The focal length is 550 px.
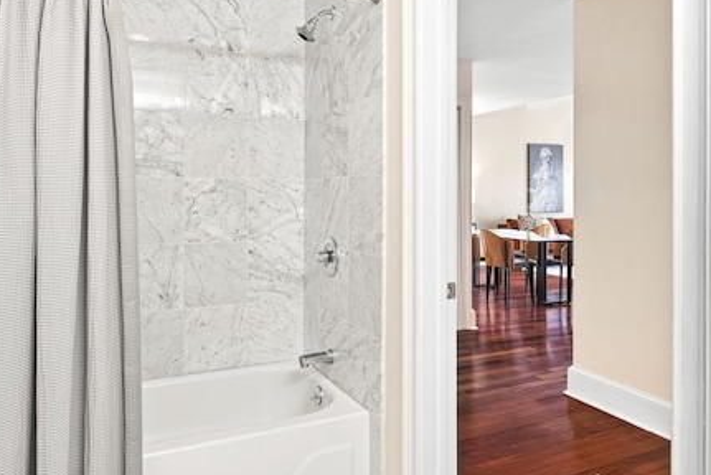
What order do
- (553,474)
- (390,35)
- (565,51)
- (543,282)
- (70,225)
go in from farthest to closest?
(543,282) > (565,51) > (553,474) > (390,35) > (70,225)

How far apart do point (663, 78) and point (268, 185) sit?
2036 mm

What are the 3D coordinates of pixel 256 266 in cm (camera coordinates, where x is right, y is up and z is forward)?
(-49, -14, 268)

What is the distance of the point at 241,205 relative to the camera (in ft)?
8.63

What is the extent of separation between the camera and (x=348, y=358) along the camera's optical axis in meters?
2.27

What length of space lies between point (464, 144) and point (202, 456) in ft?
13.7

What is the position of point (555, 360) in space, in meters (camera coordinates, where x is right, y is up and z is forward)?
(1.50, -0.93, 4.12)

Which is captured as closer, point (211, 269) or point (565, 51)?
point (211, 269)

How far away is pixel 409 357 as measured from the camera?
1.84m

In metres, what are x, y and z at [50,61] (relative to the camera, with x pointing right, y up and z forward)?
(-0.89, 0.51, 1.59)

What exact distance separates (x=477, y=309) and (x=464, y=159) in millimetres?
1833

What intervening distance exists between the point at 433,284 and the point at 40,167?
1.24 meters

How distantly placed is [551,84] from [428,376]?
5.14 metres

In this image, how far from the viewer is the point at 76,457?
1627mm

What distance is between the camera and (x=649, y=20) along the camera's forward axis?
2.88 metres

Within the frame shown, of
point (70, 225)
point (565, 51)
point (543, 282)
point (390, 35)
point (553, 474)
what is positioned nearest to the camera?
point (70, 225)

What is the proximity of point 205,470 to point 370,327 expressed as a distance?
77cm

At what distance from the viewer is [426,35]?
5.94 feet

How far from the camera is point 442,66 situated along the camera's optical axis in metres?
1.82

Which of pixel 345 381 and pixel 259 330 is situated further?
pixel 259 330

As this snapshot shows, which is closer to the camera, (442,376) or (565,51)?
(442,376)

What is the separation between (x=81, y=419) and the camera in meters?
1.63

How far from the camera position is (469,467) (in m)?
2.48
